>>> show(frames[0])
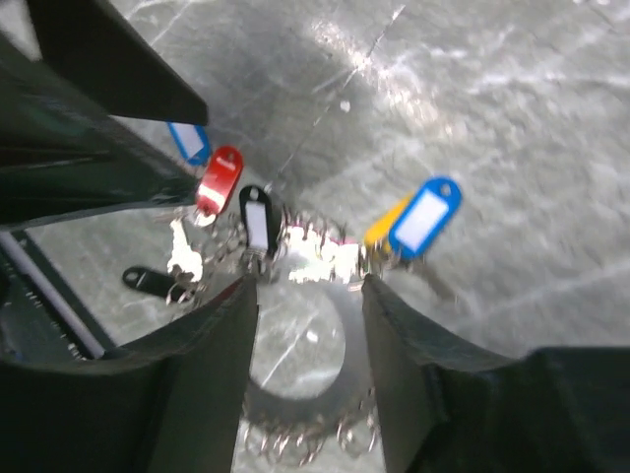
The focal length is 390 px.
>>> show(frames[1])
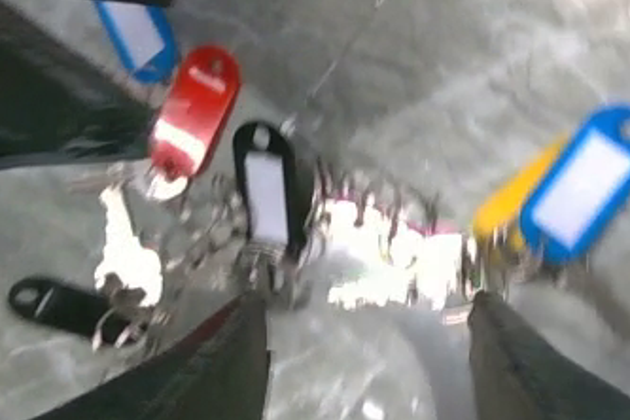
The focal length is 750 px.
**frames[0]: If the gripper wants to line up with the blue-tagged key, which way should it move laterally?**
Right.

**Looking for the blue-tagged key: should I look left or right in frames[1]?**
Right.

